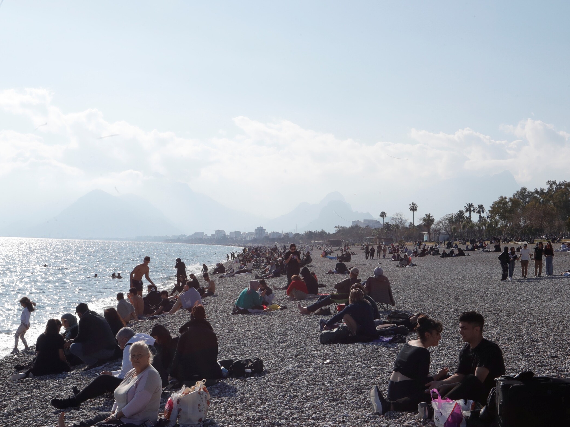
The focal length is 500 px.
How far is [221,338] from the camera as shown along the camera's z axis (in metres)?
12.4

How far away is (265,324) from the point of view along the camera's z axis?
14033mm

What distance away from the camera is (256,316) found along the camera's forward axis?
1568cm

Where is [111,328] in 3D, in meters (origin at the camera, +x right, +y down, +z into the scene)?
(-3.68, 2.45, 10.66)

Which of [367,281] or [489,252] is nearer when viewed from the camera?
[367,281]

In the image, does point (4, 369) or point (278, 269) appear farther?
point (278, 269)

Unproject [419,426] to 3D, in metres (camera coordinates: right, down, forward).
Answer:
(1.46, 2.32, 5.39)

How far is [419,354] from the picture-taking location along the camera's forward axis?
5.67 metres

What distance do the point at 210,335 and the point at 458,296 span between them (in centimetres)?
1356

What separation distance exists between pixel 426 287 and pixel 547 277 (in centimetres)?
675

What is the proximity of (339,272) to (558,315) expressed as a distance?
1097 centimetres

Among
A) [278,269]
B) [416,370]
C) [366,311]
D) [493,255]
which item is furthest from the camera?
[493,255]

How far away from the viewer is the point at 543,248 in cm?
2664

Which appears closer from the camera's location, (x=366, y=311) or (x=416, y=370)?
(x=416, y=370)

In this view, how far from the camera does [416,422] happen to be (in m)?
5.49

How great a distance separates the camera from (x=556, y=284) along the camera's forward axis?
21314 millimetres

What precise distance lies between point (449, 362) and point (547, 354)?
1901 millimetres

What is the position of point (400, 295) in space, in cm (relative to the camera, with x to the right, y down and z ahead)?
(455, 323, 1950)

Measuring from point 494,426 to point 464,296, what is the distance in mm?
14795

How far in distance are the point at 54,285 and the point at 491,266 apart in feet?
122

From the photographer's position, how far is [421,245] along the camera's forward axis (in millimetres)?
77629

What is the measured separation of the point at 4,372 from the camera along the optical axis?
37.5 ft

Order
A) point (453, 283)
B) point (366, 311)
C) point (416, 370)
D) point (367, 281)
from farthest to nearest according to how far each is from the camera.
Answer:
point (453, 283) → point (367, 281) → point (366, 311) → point (416, 370)
